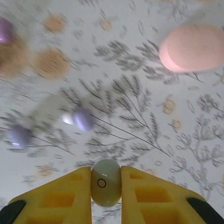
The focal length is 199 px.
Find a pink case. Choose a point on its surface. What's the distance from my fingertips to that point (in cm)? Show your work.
Where the fingertips would meet: at (105, 177), depth ≈ 9.3 cm
Pink case: at (194, 46), depth ≈ 17.1 cm
Ahead = object depth - fingertip depth = 17.1 - 9.3 = 7.8 cm
Right of the fingertips ≈ 7.8 cm
Down from the fingertips ≈ -8.3 cm
Straight-line distance = sqrt(ahead^2 + right^2 + down^2) = sqrt(7.8^2 + 7.8^2 + (-8.3)^2) = 13.8 cm
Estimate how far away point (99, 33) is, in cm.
19.0
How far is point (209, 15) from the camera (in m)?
0.203
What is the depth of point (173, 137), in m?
0.193
